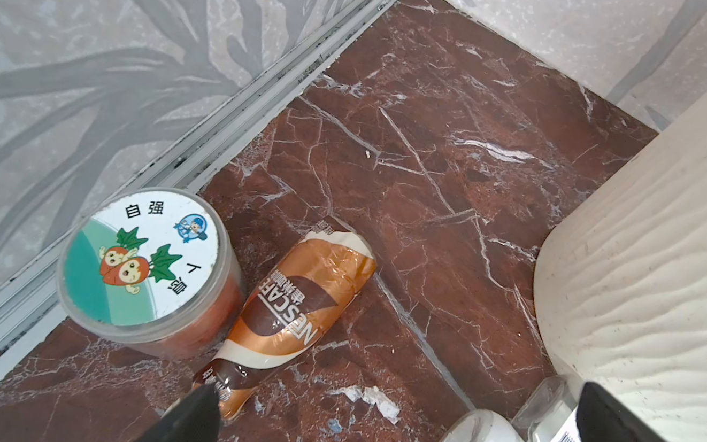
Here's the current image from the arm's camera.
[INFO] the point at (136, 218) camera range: 0.23 m.
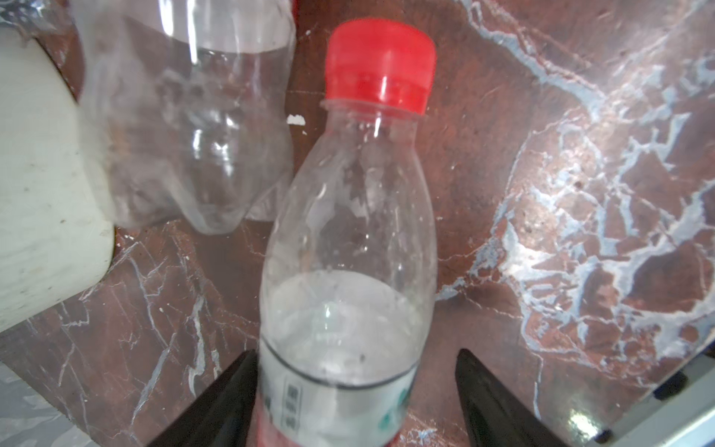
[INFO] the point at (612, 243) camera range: 0.09 m.
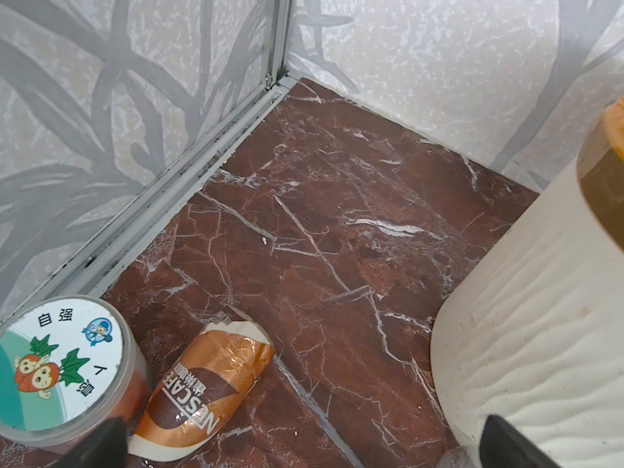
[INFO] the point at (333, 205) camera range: 0.44 m.
